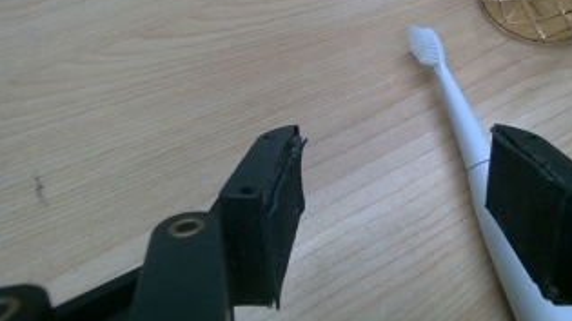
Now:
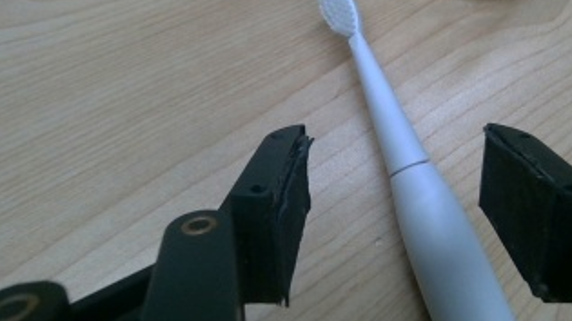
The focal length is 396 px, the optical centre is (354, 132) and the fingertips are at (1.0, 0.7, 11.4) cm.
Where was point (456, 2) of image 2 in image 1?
[521, 46]
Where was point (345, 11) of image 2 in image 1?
[431, 47]
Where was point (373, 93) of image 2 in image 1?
[455, 109]
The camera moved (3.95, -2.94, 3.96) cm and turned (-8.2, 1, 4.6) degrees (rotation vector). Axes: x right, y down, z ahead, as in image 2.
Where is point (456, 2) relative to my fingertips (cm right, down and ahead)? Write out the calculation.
In image 1: (521, 46)
Lens distortion: small
Corrected for the turn = (521, 46) rotated by (8.2, -1, -4.6) degrees = (510, -28)
Shift in x = 510 − 456 = 54 px
Pixels from centre = 510 − 354 = 156 px
Depth = (focal length × move right − pixels from centre × move ahead) / shift = (396 × 3.95 − 156 × 3.96) / 54 = (1564.2 − 617.76) / 54 = 946.44 / 54 = 17.5 cm
Right of the camera = (x − centre x) × depth / focal length = (456 − 354) × 17.5 / 396 = 4.5 cm
Down from the camera = (y − centre y) × depth / focal length = (2 − 132) × 17.5 / 396 = -5.7 cm
From the fingertips = (right, down, depth) − fingertips = (4.5, -5.7, 17.5) − (1.0, 0.7, 11.4) = (3.5, -6.4, 6.1) cm
Would closing now pinch that exact spot? no
